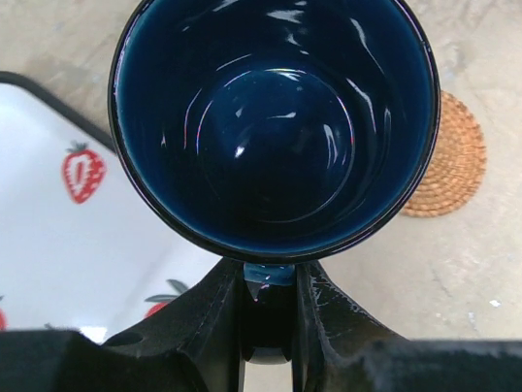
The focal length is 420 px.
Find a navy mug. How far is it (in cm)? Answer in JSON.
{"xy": [275, 84], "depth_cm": 16.1}
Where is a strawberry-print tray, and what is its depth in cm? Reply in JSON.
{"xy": [26, 245], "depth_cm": 28.6}
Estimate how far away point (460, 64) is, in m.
0.348
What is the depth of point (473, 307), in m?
0.306
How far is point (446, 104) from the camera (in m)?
0.336
